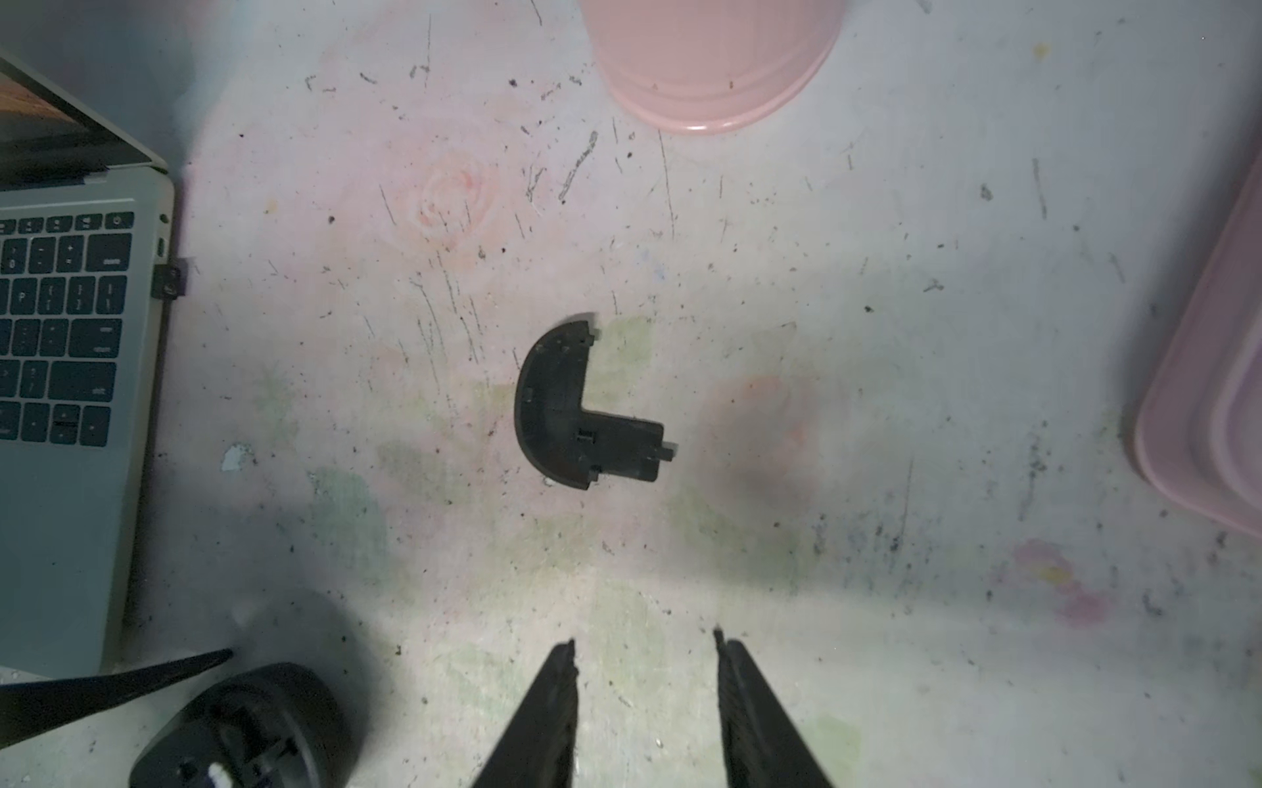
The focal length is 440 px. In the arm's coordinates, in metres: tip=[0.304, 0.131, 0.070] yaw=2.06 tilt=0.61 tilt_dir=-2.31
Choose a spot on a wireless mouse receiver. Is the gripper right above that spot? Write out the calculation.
Wireless mouse receiver: pixel (170, 279)
Going straight down, the gripper lands at: (677, 585)
Offset right in the image ~ -0.231 m
Offset up in the image ~ 0.114 m
Image right, in the arm's axes = (cos(yaw), sin(yaw)) = (cos(2.06), sin(2.06)) = (-0.470, 0.883)
Image up, in the arm's axes = (-sin(yaw), cos(yaw)) = (-0.883, -0.470)
Move = offset right * image right + offset up * image up = -0.231 * (-0.470, 0.883) + 0.114 * (-0.883, -0.470) = (0.008, -0.258) m
Goal = tip + move = (0.304, 0.131) + (0.008, -0.258) = (0.312, -0.127) m
Length of the move = sqrt(0.008**2 + (-0.258)**2) = 0.258 m
Lined up (within 0.02 m)? 0.258 >= 0.02, so no
